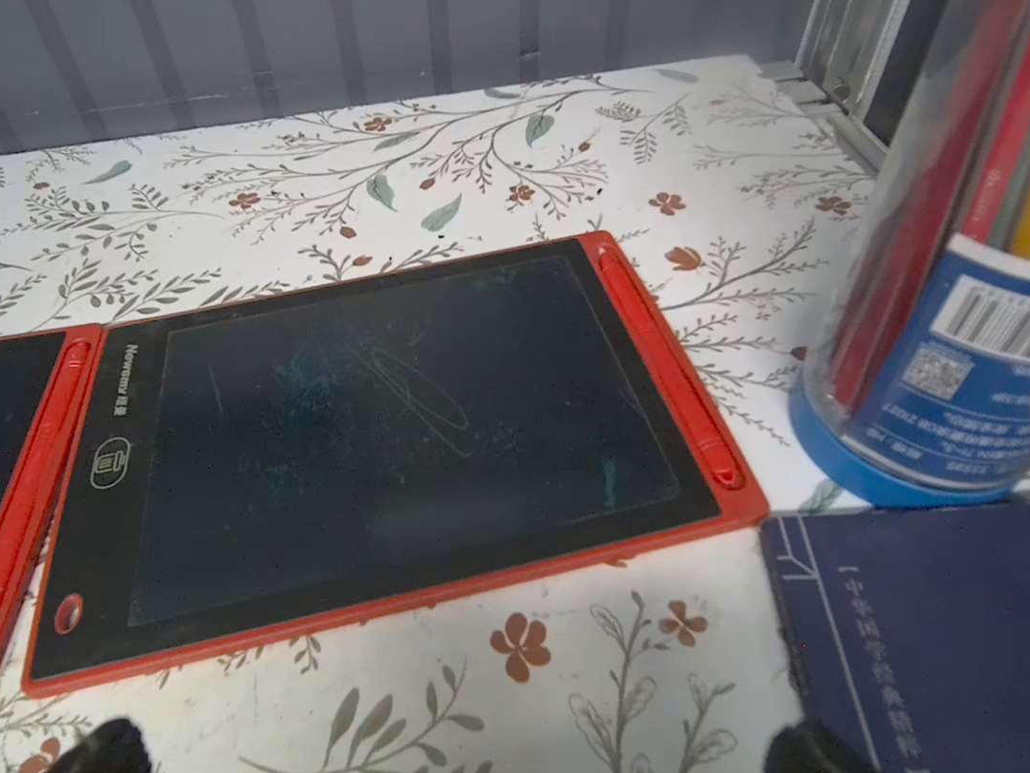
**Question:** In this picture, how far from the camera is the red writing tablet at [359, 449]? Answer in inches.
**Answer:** Depth: 8.4 inches.

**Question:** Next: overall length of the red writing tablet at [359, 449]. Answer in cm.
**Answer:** Looks like 21.6 centimeters.

